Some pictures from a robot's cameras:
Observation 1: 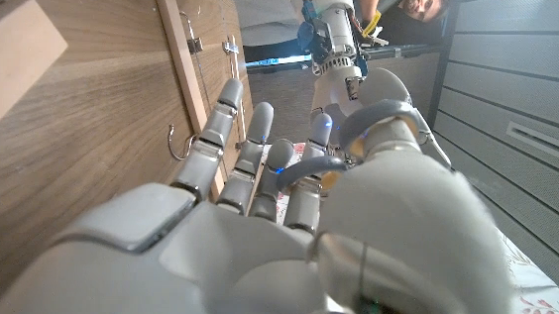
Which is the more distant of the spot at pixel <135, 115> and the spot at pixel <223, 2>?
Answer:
That's the spot at pixel <223, 2>.
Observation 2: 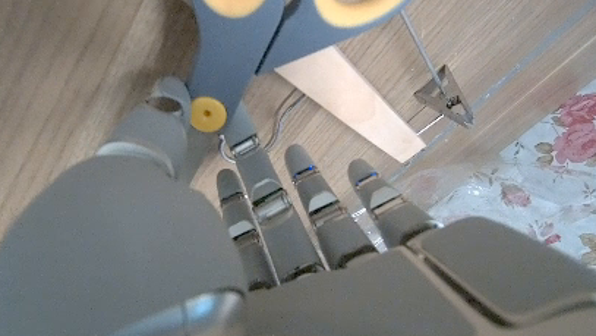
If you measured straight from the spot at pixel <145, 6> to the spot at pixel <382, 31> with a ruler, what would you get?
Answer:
Around 14.6 centimetres, point to point.
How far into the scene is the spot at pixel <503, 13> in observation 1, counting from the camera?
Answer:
Somewhere near 145.6 centimetres.
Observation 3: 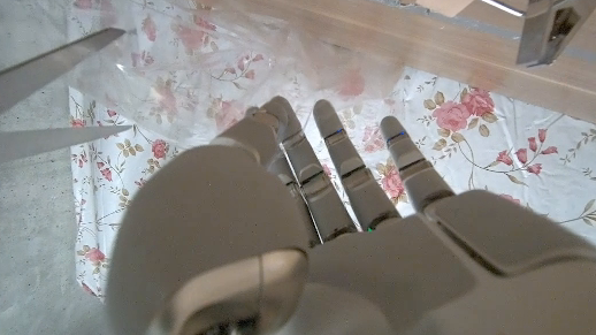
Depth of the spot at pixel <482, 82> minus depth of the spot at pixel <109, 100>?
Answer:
I'd say -27.2 centimetres.
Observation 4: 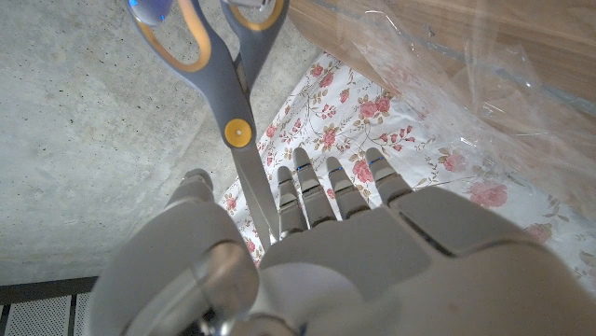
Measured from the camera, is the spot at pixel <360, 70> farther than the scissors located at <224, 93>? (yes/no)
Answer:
yes
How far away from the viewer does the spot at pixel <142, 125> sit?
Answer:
79.5 centimetres.
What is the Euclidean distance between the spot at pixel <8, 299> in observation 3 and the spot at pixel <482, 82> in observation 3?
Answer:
140.8 centimetres
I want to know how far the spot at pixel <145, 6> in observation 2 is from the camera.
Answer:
The camera is 13.1 centimetres from the spot at pixel <145, 6> in observation 2.
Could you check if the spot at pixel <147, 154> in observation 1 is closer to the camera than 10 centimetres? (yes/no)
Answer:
no
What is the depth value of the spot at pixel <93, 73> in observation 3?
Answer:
Around 68.4 centimetres.
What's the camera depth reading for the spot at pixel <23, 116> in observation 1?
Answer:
Roughly 13.6 centimetres from the viewpoint.
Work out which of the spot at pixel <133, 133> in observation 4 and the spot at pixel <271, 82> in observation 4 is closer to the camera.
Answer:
The spot at pixel <133, 133> in observation 4 is in front.
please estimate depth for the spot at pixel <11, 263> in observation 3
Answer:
Around 82.8 centimetres.
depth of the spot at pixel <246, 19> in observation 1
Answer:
It's about 133.7 centimetres away.
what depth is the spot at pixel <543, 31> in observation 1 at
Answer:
Around 121.8 centimetres.
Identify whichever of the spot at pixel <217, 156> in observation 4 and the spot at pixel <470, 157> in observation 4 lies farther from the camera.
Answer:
The spot at pixel <217, 156> in observation 4, it's more distant.
